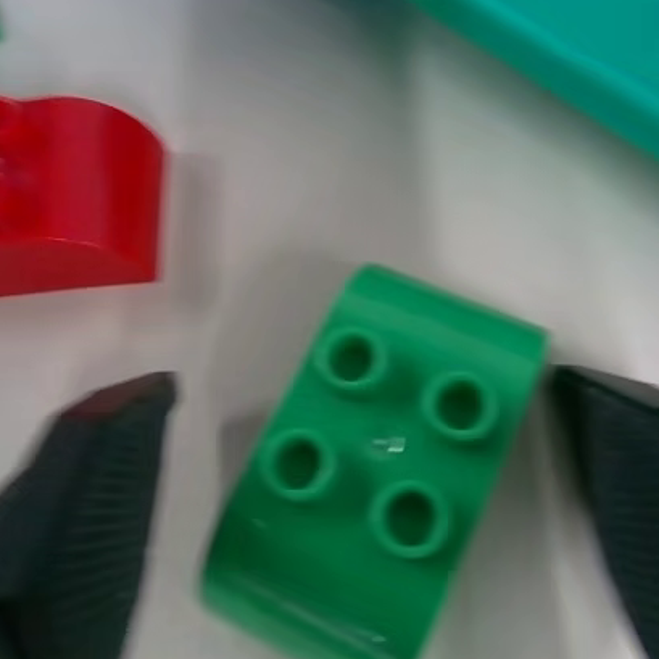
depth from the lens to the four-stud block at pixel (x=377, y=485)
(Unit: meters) Close to 0.083 m.
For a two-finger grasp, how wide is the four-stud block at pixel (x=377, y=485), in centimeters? About 3.1 cm.
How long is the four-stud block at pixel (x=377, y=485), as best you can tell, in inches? 2.1 in or so.
